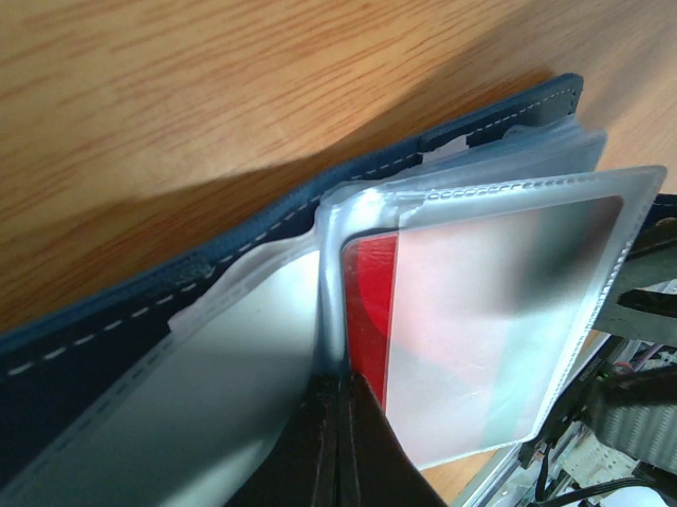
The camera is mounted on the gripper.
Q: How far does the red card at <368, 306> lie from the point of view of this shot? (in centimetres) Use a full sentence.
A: The distance between the camera and the red card at <368, 306> comes out to 8.0 cm.
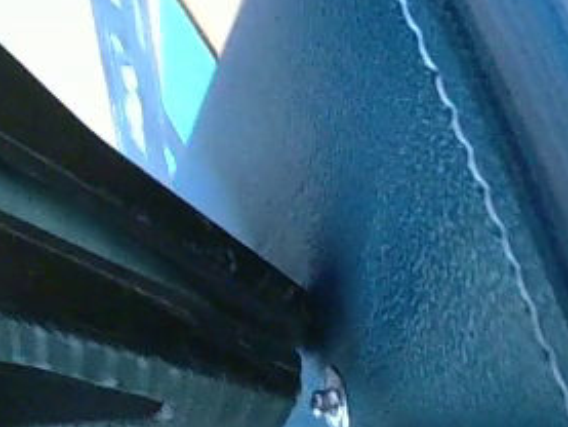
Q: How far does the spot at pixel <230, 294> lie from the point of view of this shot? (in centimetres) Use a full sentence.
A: The distance between the camera and the spot at pixel <230, 294> comes out to 9.4 cm.
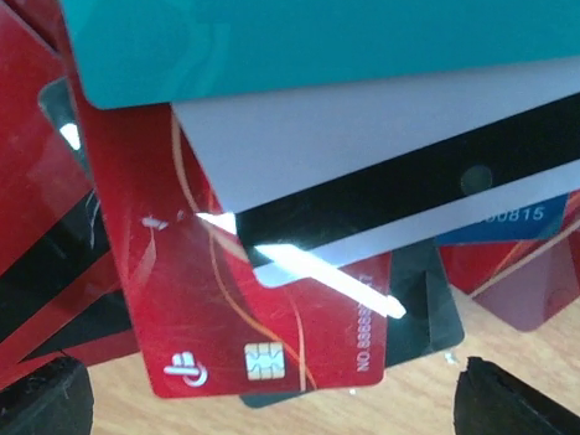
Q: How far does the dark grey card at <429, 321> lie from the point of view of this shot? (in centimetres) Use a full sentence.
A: The distance between the camera and the dark grey card at <429, 321> comes out to 10.9 cm.
